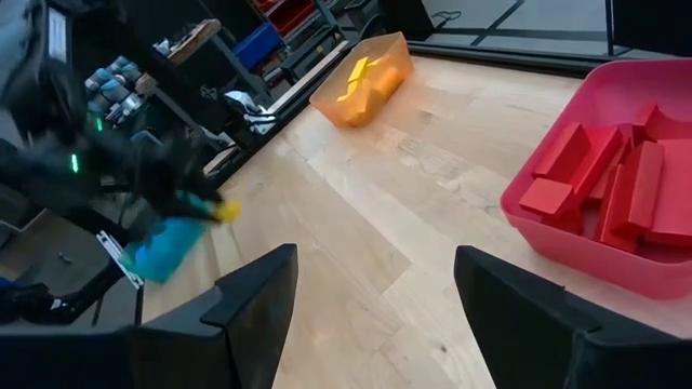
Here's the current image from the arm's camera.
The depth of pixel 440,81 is 580 mm.
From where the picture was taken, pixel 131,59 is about 622 mm away.
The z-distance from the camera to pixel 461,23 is 2530 mm.
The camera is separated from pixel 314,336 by 391 mm.
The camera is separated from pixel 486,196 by 382 mm.
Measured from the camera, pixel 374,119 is 625 mm away.
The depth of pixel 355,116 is 622 mm.
